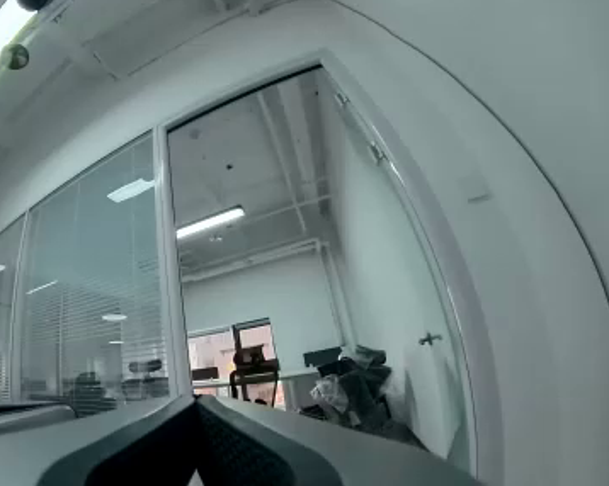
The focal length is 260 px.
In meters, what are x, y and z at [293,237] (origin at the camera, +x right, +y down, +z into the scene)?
(-0.211, -0.119, 5.217)

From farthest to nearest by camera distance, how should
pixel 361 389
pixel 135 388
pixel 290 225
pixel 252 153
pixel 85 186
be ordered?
pixel 290 225 > pixel 252 153 > pixel 361 389 > pixel 85 186 > pixel 135 388

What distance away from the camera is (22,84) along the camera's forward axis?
1.396 m

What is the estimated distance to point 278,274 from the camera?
16.619 feet

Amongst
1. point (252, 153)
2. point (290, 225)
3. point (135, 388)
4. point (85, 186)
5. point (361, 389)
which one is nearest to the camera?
point (135, 388)

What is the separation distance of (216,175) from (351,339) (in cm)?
354.3

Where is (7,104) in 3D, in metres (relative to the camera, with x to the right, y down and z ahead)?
(-3.003, -1.740, 1.424)

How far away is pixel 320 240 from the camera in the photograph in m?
5.146

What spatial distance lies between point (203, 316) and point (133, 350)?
4.382m

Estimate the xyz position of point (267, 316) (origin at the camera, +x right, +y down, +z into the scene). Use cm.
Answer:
(-64.8, 140.7, 479.8)

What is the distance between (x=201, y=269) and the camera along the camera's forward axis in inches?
198.82

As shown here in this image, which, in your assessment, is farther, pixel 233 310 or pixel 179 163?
pixel 233 310

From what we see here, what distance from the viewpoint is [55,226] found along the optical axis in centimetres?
120.5

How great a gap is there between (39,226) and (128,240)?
3.478ft

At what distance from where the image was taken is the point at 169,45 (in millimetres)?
1734

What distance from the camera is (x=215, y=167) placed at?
3.688 m

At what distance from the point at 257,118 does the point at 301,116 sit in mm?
549

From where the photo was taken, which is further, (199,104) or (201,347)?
(201,347)

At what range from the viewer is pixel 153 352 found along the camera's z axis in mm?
894

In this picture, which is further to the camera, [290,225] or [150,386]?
[290,225]

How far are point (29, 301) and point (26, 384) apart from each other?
593 mm

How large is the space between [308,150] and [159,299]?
10.512ft

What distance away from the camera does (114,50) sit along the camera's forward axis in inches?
66.38
